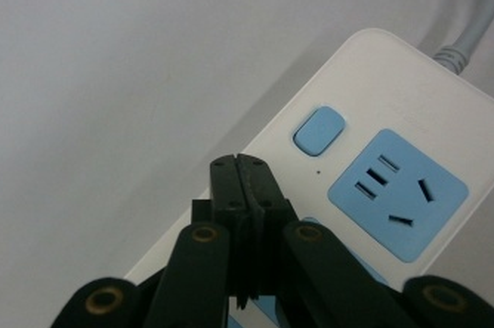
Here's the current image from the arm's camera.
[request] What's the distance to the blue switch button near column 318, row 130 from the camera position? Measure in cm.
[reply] About 11.6 centimetres.
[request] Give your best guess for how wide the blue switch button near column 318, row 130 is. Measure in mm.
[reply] About 12 millimetres.
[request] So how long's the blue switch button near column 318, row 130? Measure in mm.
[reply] About 19 millimetres.
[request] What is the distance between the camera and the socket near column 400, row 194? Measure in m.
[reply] About 0.108 metres.
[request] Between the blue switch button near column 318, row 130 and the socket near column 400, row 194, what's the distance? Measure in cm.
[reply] About 3.4 centimetres.
